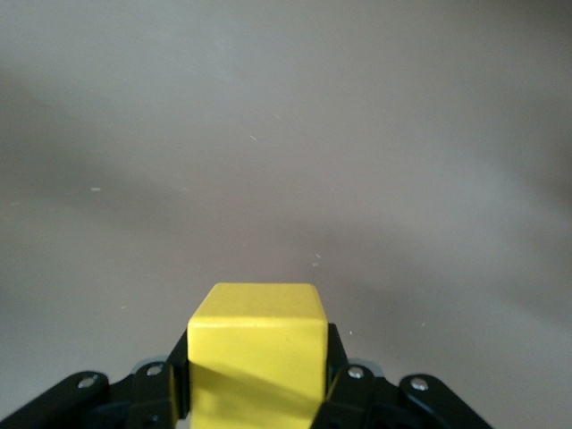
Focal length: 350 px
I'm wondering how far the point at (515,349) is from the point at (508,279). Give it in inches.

3.5 inches

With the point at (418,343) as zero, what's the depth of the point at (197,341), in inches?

-11.3 inches

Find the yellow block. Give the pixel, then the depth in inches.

(256,343), 4.8 inches

